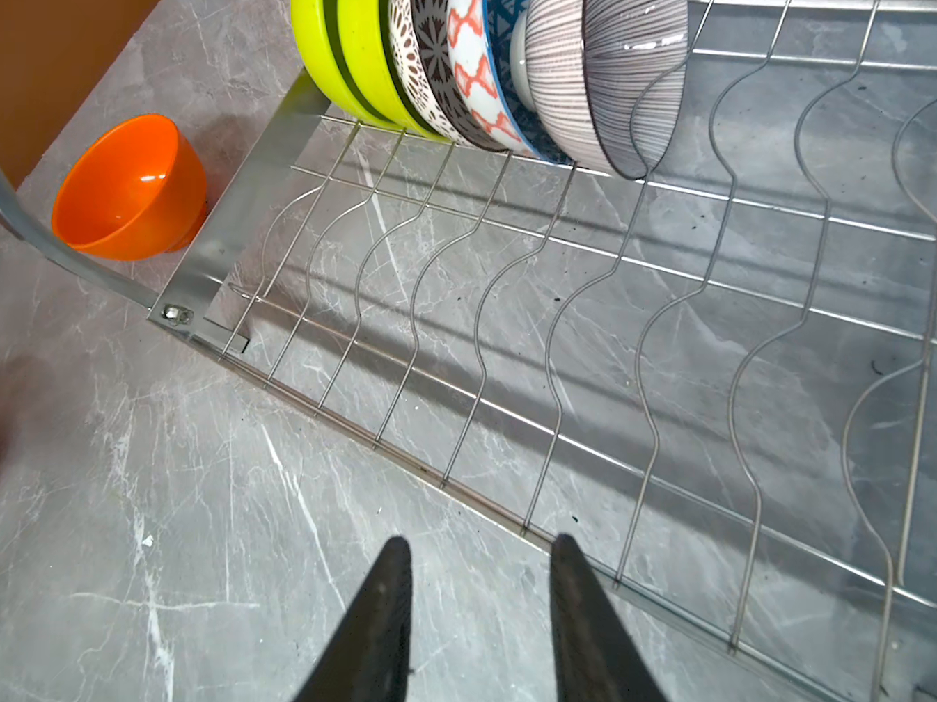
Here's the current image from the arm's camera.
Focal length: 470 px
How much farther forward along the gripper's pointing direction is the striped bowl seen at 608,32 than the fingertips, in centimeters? 22 centimeters
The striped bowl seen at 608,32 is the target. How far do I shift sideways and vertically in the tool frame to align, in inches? right: 3 inches, then up: 4 inches
